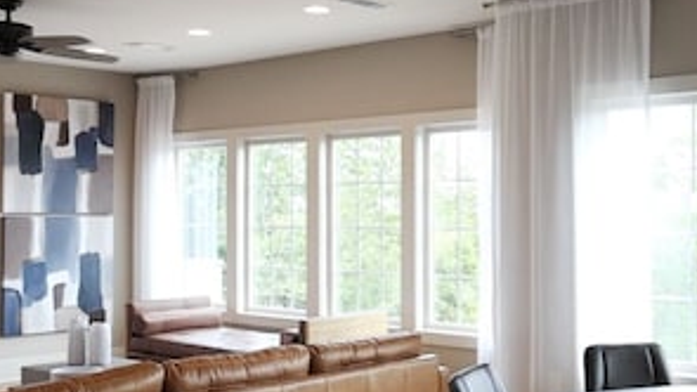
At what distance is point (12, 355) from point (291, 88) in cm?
328

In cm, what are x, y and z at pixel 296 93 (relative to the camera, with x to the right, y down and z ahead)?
(-41, -83, 844)

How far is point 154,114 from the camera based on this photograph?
375 inches

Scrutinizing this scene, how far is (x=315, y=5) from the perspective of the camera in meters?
6.53

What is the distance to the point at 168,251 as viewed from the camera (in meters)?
9.47

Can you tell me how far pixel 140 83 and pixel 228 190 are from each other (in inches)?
55.6

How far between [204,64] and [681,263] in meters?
4.92

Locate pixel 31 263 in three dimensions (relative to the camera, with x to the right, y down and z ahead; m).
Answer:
(-2.67, 0.57, 9.06)

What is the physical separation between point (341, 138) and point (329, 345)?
3.20 metres

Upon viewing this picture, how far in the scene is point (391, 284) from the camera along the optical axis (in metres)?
7.78

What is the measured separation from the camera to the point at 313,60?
327 inches

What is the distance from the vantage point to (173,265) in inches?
373

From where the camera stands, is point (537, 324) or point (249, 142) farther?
point (249, 142)

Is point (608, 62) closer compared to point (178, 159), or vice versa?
point (608, 62)

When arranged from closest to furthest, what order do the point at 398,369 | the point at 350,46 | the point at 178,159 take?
the point at 398,369 → the point at 350,46 → the point at 178,159

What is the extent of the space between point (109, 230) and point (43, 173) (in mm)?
792

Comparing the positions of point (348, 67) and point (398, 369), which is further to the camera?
point (348, 67)

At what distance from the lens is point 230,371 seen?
468 centimetres

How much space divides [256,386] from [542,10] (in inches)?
111

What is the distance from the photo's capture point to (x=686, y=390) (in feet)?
12.7

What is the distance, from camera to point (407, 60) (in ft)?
24.8

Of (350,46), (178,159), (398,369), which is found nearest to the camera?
(398,369)

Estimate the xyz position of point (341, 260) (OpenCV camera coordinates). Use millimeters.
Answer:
(-47, 516, 8209)
